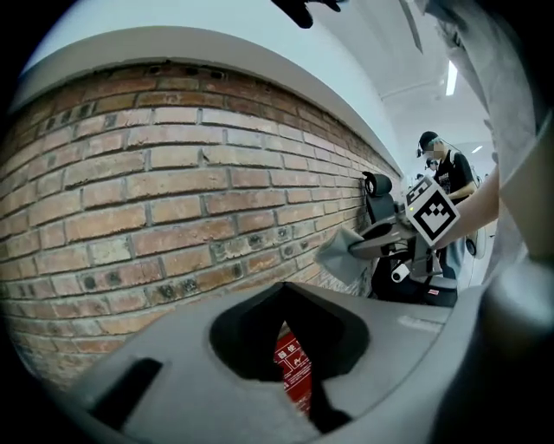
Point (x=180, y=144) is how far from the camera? Around 0.233 meters.
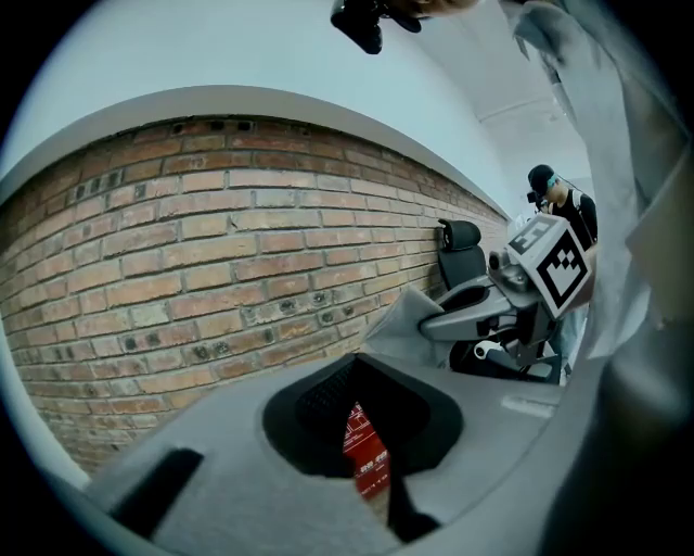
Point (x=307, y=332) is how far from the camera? Around 0.444 meters.
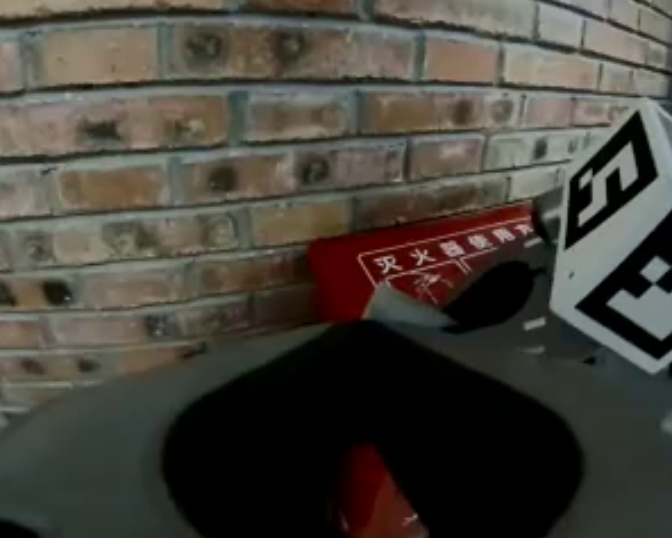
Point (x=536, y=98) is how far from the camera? Around 0.383 meters.
